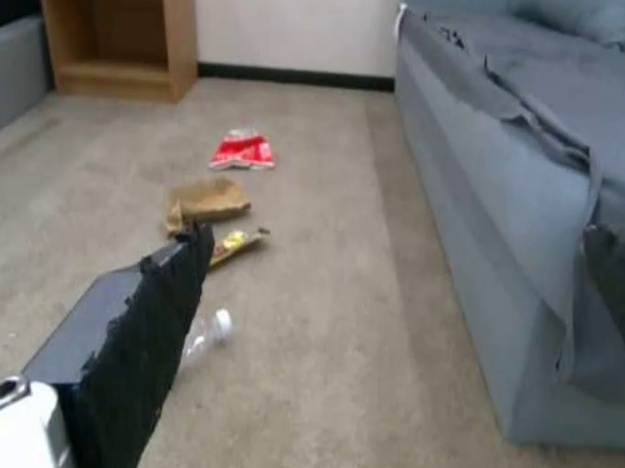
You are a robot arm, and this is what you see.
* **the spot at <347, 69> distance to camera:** 185 cm
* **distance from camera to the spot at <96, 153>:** 125 cm
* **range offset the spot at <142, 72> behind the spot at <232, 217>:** 60 cm
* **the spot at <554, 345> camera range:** 50 cm
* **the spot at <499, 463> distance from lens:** 56 cm
